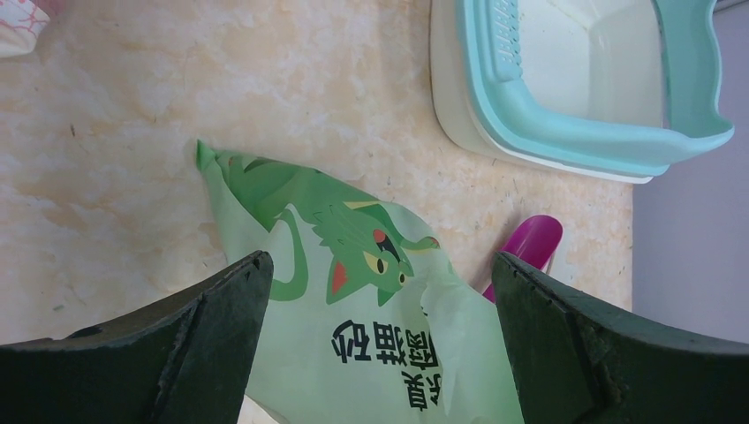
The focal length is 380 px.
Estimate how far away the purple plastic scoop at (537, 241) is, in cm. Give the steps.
Physical size ≈ 5.7 cm
Edges: (517, 229), (554, 251)
Apparent size = sqrt((554 - 517)^2 + (251 - 229)^2) = 43 px
Distance from the camera = focal length * physical size / apparent size = 380 * 5.7 / 43 = 50.4 cm
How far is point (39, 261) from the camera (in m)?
0.27
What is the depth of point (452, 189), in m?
0.50
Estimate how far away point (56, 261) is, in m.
0.28
